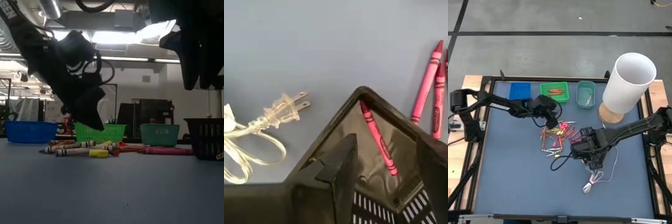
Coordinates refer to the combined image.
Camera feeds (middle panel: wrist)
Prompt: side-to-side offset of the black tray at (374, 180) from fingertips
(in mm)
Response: Left: 2 mm

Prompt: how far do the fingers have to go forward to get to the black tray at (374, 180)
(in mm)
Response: 90 mm

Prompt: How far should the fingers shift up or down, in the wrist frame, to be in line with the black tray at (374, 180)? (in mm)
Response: Down: 98 mm

